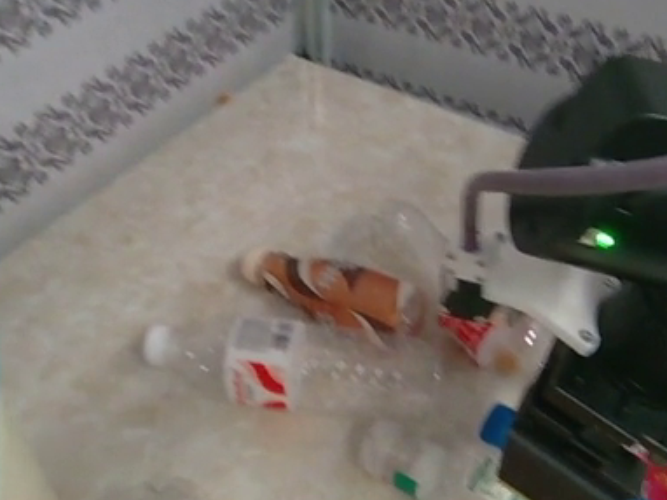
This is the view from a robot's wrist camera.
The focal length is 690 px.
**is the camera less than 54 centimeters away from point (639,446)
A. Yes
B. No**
A

